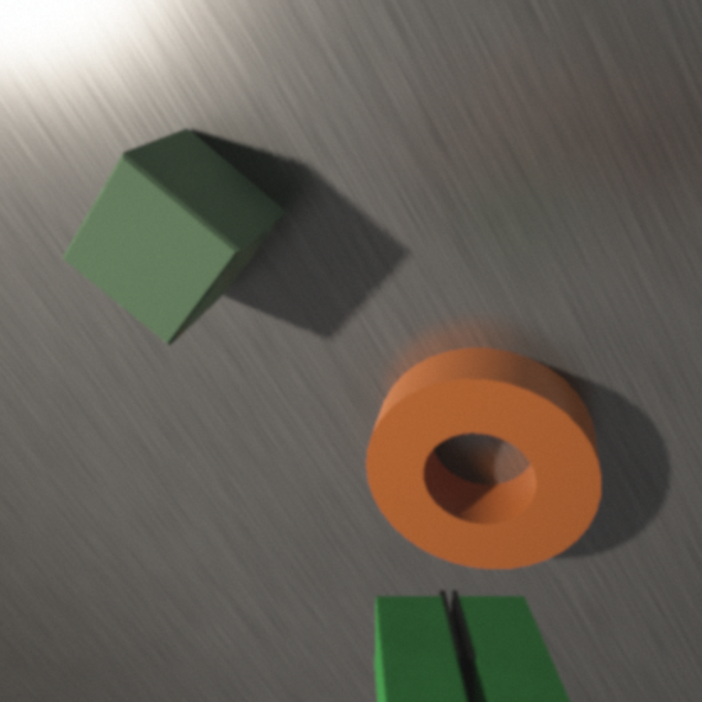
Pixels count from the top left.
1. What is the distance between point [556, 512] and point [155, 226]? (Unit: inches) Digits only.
5
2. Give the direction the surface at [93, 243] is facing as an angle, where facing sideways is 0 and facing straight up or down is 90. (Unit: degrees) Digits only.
90
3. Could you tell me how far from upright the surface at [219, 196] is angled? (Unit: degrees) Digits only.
0
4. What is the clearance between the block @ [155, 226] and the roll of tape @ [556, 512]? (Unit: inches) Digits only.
2
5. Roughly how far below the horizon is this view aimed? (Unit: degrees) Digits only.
60
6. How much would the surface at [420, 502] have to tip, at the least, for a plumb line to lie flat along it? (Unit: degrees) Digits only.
89
